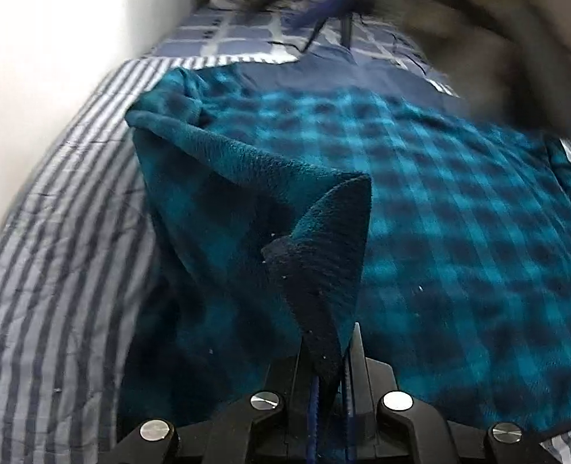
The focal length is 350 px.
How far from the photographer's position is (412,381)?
0.225 meters

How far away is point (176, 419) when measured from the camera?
193 millimetres

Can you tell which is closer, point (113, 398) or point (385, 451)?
point (385, 451)

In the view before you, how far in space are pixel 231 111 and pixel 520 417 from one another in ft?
1.588

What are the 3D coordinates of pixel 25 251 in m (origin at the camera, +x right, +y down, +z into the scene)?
(-0.256, 0.016, 0.280)

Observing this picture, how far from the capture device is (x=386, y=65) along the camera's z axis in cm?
66.6

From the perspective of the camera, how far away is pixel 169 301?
0.840ft

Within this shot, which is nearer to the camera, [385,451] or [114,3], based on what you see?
[385,451]

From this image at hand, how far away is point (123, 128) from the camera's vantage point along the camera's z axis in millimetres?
439

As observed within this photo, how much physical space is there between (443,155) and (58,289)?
491 mm

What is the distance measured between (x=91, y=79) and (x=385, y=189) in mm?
530

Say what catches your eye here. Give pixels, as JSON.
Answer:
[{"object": "blue checked blanket", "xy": [242, 41]}]

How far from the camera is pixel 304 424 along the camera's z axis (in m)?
0.073

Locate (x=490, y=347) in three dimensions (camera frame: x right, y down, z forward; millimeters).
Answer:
(163, 93, 242)

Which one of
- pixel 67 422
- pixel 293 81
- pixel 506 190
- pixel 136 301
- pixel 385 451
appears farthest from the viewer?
pixel 293 81

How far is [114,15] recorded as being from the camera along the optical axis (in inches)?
21.66

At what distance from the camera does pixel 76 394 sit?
197 millimetres

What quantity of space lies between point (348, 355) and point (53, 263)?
0.294 metres
